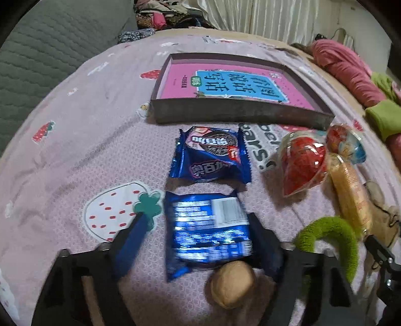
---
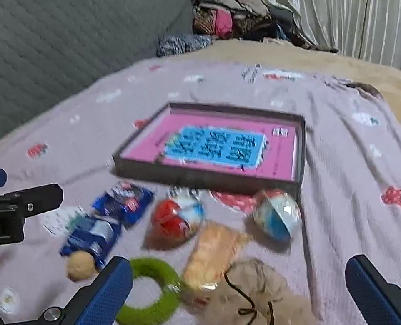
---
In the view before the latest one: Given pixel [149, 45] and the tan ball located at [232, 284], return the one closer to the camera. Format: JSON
{"estimate": "tan ball located at [232, 284]"}

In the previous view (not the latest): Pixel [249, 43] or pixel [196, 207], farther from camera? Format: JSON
{"estimate": "pixel [249, 43]"}

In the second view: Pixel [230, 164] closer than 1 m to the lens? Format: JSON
{"estimate": true}

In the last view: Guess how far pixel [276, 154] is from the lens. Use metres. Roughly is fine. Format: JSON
{"estimate_m": 0.43}

